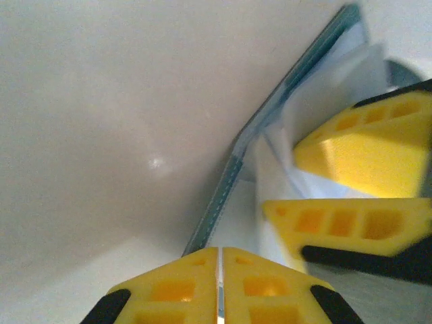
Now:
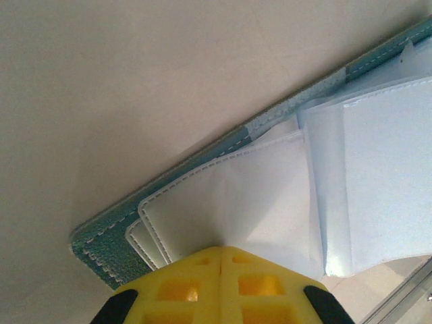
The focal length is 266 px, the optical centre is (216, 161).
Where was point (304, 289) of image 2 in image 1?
on the gripper
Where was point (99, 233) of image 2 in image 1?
moved
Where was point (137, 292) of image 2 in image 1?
on the gripper
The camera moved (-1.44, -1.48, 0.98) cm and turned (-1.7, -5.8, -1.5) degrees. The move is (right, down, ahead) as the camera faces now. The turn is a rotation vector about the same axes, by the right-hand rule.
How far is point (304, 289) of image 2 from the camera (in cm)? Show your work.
Match in image 1: it moves with the camera, so can't triangulate
Estimated depth ≈ 6.3 cm
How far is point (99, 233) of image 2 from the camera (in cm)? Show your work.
Match in image 1: it moved, so can't triangulate
Estimated depth ≈ 7.1 cm
